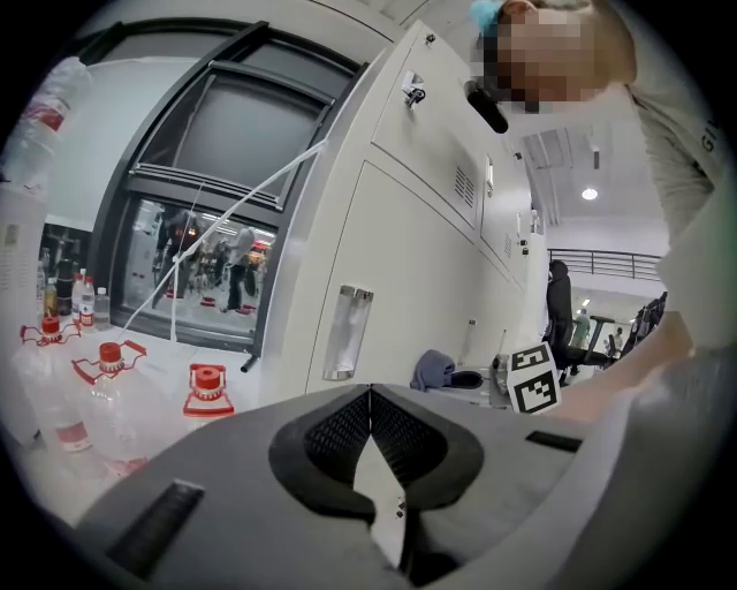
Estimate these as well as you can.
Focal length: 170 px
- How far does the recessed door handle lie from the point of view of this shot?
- roughly 18.3 cm
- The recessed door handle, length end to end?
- roughly 10.7 cm
